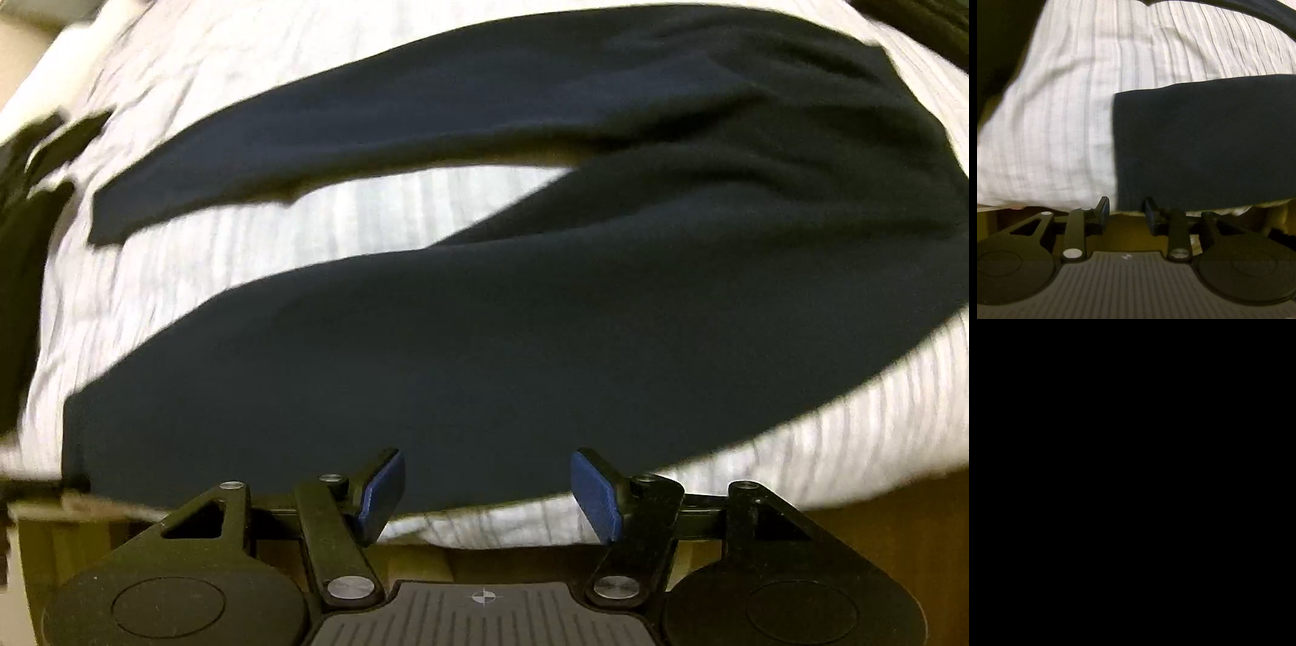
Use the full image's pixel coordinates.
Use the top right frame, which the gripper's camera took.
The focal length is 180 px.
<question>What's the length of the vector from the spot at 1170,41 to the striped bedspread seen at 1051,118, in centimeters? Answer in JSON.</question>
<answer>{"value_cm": 19.0}</answer>
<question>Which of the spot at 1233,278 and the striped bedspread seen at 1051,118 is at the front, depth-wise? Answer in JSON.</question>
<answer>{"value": "spot at 1233,278"}</answer>
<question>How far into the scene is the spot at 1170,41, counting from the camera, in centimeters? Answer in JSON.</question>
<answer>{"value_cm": 21.4}</answer>
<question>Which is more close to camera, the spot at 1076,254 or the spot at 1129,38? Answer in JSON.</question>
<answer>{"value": "spot at 1076,254"}</answer>
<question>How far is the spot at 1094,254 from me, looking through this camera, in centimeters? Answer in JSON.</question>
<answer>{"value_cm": 6.1}</answer>
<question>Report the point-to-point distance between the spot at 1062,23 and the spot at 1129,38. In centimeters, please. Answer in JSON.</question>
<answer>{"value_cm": 10.9}</answer>
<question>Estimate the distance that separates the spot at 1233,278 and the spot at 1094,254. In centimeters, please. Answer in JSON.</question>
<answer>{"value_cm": 5.1}</answer>
